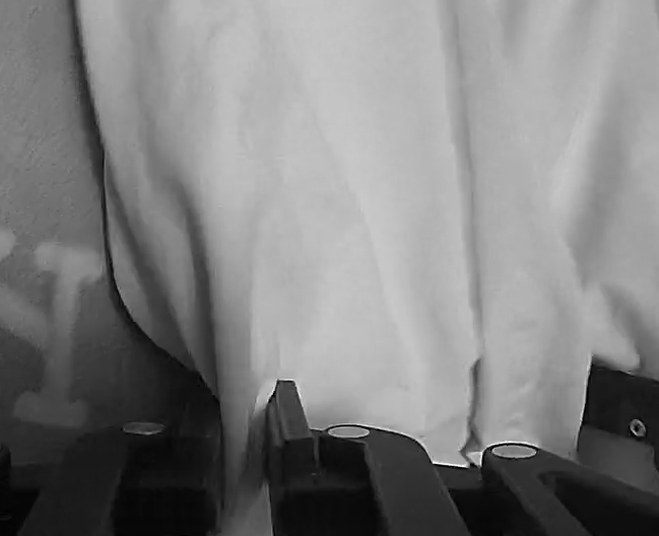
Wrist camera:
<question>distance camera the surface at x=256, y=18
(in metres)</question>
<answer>0.174m</answer>
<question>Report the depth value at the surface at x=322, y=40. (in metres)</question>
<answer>0.208m</answer>
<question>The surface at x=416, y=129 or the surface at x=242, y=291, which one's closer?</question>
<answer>the surface at x=242, y=291</answer>
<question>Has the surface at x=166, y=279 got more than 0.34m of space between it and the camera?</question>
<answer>no</answer>
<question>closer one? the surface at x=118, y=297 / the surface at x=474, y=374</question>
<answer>the surface at x=118, y=297</answer>
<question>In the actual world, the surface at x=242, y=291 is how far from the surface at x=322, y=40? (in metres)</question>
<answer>0.092m</answer>
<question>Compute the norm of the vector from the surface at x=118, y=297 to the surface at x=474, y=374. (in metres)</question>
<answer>0.104m</answer>
